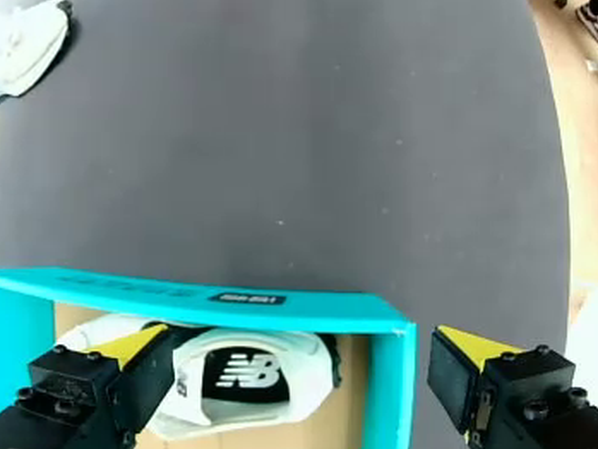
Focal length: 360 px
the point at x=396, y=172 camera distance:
0.35 m.
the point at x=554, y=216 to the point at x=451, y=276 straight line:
0.15 m.
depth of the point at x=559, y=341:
0.32 m.
